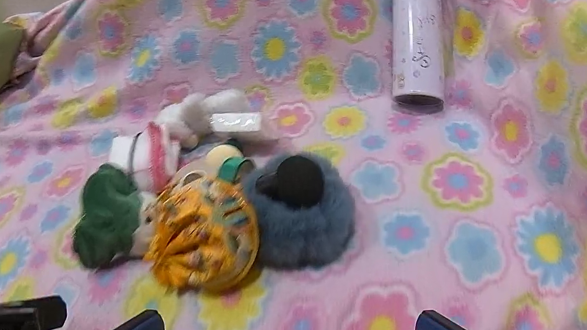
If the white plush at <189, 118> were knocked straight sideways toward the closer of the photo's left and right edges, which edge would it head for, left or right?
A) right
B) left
B
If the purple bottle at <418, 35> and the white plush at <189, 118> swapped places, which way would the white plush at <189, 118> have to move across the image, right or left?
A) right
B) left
A
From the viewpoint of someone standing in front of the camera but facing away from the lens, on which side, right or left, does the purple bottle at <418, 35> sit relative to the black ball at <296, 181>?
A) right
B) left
A
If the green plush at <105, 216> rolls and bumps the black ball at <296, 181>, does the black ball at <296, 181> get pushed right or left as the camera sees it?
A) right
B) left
A
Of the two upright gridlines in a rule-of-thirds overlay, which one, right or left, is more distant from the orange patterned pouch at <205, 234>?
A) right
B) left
A
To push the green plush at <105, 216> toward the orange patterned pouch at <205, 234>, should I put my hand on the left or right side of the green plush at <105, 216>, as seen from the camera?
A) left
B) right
A
